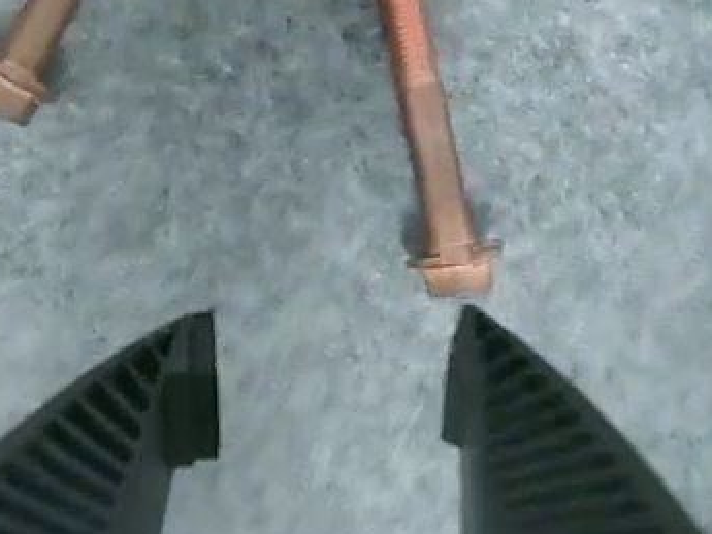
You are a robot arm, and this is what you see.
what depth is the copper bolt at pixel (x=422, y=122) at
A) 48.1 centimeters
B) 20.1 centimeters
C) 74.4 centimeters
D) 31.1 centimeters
B
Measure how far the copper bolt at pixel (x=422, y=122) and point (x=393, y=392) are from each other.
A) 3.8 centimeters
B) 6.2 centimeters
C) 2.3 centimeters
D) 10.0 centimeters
B
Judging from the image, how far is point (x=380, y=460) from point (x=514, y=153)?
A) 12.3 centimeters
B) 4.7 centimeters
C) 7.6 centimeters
C
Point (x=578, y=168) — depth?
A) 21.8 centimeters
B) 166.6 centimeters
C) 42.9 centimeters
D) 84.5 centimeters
A
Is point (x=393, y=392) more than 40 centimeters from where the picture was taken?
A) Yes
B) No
B
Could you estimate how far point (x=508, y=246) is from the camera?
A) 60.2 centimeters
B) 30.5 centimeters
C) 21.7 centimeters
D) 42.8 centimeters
C
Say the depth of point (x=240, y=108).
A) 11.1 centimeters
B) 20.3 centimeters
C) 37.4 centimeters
B
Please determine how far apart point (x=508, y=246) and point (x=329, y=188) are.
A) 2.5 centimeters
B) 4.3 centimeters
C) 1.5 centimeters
B
